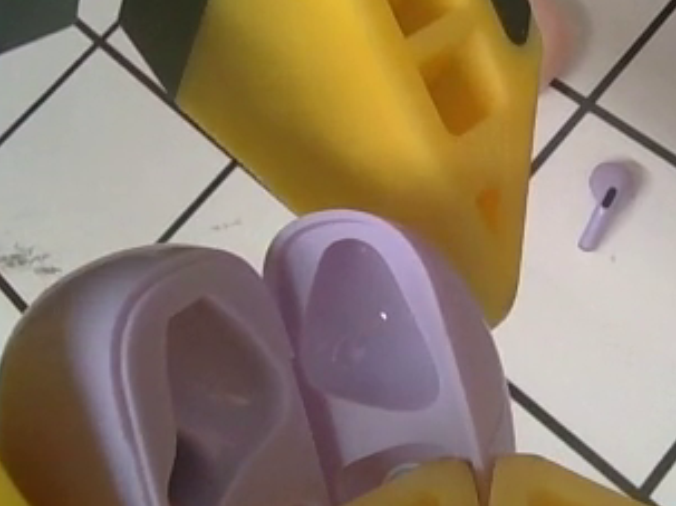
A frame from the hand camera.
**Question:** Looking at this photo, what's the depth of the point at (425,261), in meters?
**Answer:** 0.086

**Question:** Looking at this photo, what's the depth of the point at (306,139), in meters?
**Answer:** 0.115

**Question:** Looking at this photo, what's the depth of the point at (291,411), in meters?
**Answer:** 0.093

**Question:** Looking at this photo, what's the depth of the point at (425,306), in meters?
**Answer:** 0.087

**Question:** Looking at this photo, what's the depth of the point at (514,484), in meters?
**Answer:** 0.083

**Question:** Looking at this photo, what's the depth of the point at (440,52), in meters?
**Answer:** 0.100

